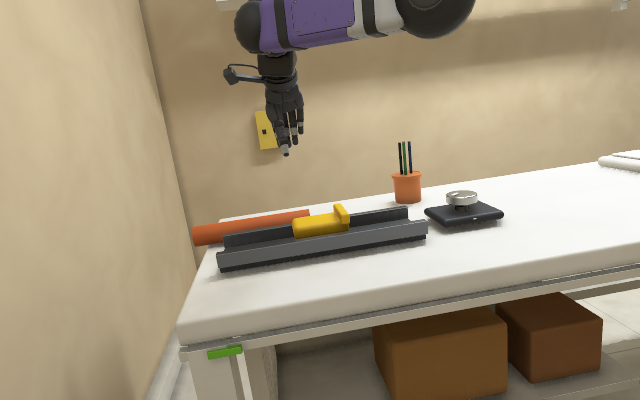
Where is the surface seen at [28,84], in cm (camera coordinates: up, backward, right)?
(30.8, -103.9, -77.9)

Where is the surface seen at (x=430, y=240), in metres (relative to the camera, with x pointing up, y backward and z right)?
(-0.094, -0.905, 0.257)

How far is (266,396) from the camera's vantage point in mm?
932

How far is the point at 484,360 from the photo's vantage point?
1041mm

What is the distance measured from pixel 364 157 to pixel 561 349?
1673mm

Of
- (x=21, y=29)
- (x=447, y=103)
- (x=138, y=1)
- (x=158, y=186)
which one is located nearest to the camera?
(x=21, y=29)

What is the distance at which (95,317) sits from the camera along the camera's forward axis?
1201 mm

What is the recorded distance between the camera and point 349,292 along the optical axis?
0.714m

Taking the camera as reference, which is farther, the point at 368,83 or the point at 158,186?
the point at 368,83

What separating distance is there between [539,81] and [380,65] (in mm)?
1097

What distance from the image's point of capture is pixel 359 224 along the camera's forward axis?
3.305 feet

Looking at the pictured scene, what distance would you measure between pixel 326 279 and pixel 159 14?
2.091 meters

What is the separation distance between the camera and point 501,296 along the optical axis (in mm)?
740

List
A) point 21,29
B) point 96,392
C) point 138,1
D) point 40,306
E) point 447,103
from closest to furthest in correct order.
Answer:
point 40,306 → point 21,29 → point 96,392 → point 138,1 → point 447,103

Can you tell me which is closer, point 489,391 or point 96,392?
point 489,391

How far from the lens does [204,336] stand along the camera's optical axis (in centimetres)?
69.2

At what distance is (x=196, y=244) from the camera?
1047mm

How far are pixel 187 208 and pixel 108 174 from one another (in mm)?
1041

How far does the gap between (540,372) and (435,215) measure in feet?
1.839

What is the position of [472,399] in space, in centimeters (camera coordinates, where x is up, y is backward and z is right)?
(-55.0, -107.4, 42.1)

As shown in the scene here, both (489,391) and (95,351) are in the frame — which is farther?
(95,351)

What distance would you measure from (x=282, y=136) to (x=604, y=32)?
285.1 cm

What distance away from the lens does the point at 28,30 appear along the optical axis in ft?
3.534
